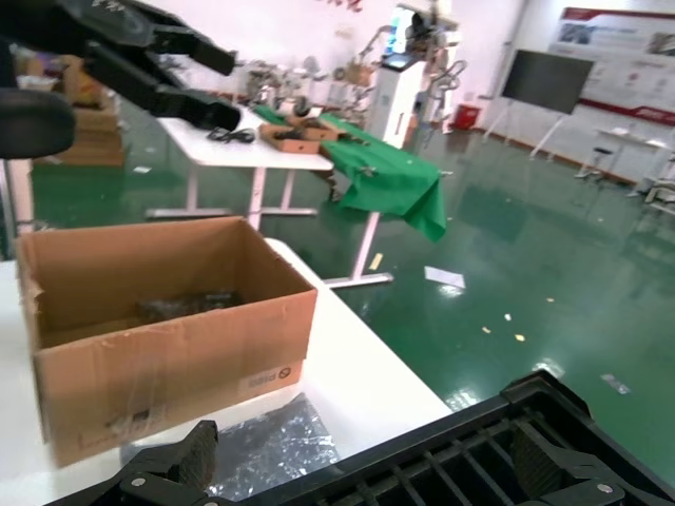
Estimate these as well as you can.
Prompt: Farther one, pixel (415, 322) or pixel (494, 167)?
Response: pixel (494, 167)

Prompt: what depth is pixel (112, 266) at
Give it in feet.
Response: approx. 2.0 feet

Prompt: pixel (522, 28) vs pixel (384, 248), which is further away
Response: pixel (522, 28)

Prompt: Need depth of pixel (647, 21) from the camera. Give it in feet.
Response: approx. 20.5 feet

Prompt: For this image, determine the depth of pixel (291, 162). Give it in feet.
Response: approx. 5.5 feet

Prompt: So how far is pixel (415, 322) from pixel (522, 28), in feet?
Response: approx. 25.9 feet

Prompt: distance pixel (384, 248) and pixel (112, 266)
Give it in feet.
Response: approx. 7.9 feet

